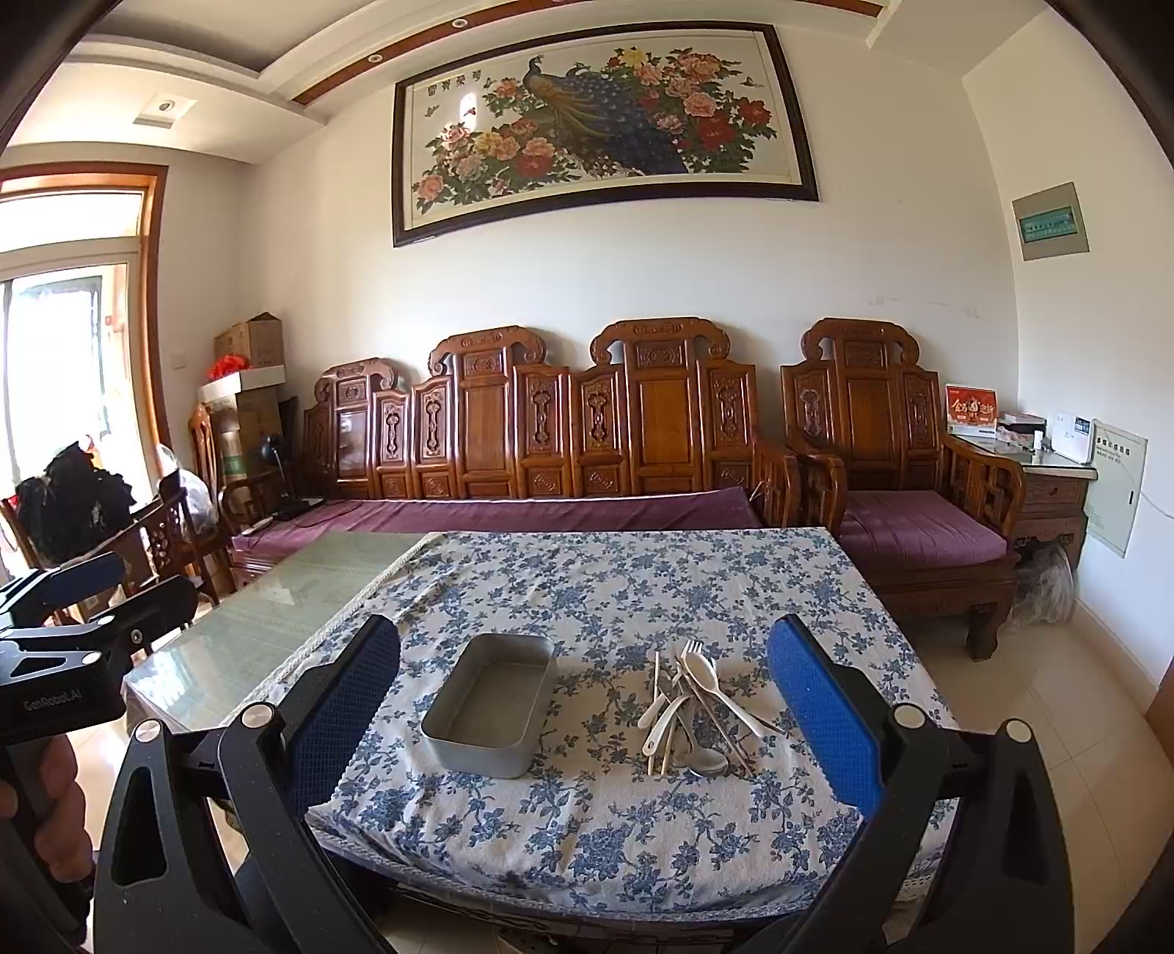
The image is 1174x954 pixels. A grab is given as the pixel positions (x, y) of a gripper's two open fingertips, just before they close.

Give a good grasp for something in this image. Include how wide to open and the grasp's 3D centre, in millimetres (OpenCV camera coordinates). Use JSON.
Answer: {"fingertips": [[525, 696], [565, 707]], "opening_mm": 54, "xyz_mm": [-48, 253, 513]}

